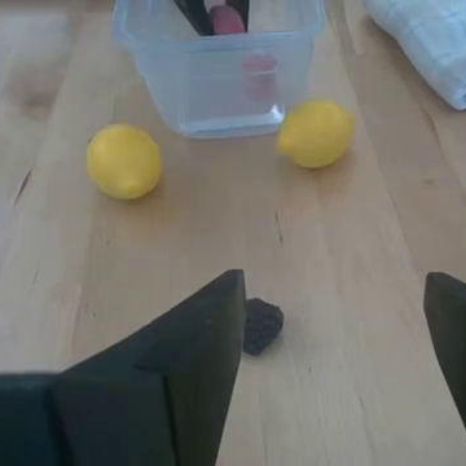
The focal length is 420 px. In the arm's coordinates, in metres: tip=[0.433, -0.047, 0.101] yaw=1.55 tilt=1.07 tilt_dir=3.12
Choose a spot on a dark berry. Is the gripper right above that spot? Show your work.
Dark berry: at (263, 322)
Where the gripper would land: (317, 427)
Offset right in the picture ≈ -0.026 m
Offset up in the picture ≈ 0.044 m
Picture right, in the arm's axes = (cos(yaw), sin(yaw)) = (cos(1.55), sin(1.55)) = (0.021, 1.000)
Picture up, in the arm's axes = (-sin(yaw), cos(yaw)) = (-1.000, 0.021)
Move = offset right · picture right + offset up · picture up = -0.026 · (0.021, 1.000) + 0.044 · (-1.000, 0.021) = (-0.045, -0.025) m
Goal = tip + move = (0.433, -0.047) + (-0.045, -0.025) = (0.388, -0.072) m
Distance to move = √((-0.045)² + (-0.025)²) = 0.051 m
Lined up (within 0.02 m)? 0.051 ≥ 0.02, so no
